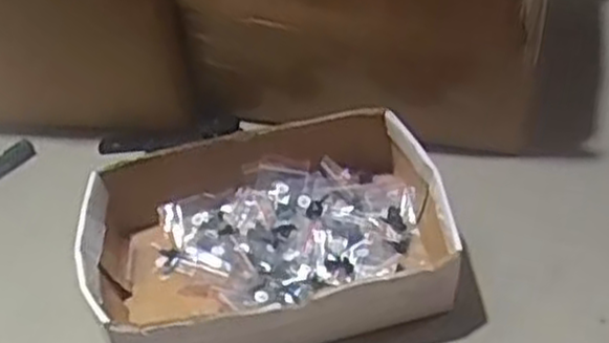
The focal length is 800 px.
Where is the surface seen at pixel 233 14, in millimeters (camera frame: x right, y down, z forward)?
(-60, -136, 702)

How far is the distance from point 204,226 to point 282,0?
0.194m

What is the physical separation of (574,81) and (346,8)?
0.387 metres

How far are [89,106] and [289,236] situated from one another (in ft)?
0.847

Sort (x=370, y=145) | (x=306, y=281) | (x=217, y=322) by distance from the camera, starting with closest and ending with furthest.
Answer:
(x=217, y=322) → (x=306, y=281) → (x=370, y=145)

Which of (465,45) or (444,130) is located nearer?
(465,45)

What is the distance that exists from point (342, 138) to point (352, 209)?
59 millimetres

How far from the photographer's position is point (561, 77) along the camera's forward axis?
35.60 inches

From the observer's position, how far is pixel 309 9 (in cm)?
66.5

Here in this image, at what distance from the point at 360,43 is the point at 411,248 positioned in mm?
182

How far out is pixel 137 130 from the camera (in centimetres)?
78.2

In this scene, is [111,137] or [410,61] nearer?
[410,61]

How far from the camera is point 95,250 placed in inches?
23.52

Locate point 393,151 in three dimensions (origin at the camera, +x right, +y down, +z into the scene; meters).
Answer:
(0.074, -0.016, 0.663)

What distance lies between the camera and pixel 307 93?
76.9 centimetres

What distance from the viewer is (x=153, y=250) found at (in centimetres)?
65.9

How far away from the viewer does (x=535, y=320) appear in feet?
1.907

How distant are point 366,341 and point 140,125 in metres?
0.327

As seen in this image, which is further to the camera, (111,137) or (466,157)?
(111,137)

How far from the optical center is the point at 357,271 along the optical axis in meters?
0.614

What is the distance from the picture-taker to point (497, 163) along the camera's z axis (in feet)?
2.268

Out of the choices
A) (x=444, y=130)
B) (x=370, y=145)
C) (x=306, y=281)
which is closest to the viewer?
(x=306, y=281)

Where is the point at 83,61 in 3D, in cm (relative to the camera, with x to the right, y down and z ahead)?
(-19.1, -9.8, 73.7)
